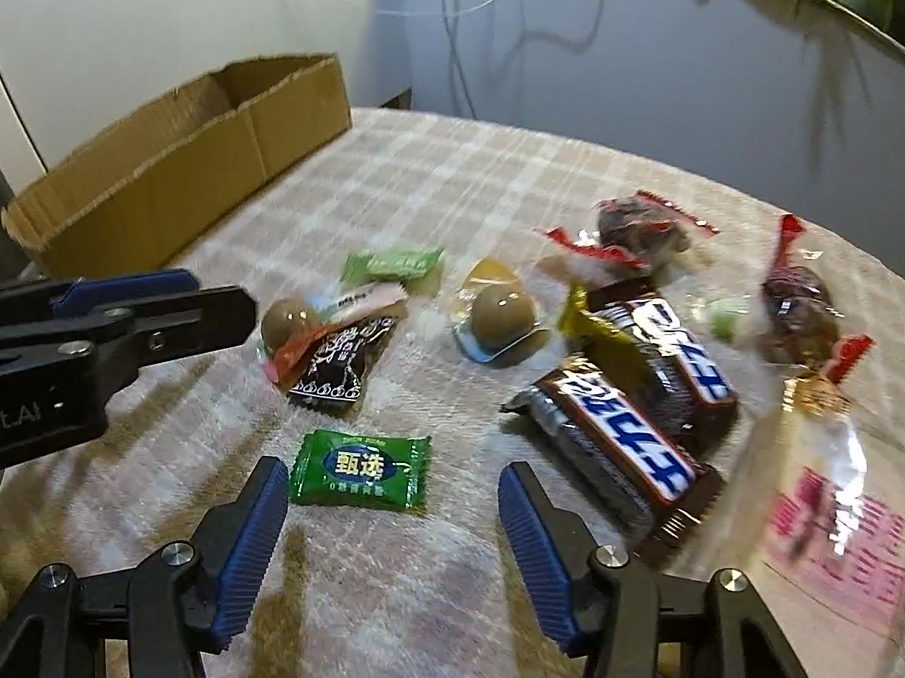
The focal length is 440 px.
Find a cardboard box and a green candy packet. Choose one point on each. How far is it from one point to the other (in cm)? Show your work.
Cardboard box: pixel (156, 178), depth ≈ 20.6 cm
Green candy packet: pixel (336, 467), depth ≈ 14.1 cm
Gap in the image plane ≈ 17.4 cm
Depth gap = 20.6 - 14.1 = 6.5 cm
Total distance = √(gap in the image plane² + depth gap²) = √(17.4² + 6.5²) = 18.6 cm
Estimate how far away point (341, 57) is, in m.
0.551
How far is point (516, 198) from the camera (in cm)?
23.4
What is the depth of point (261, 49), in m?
0.439
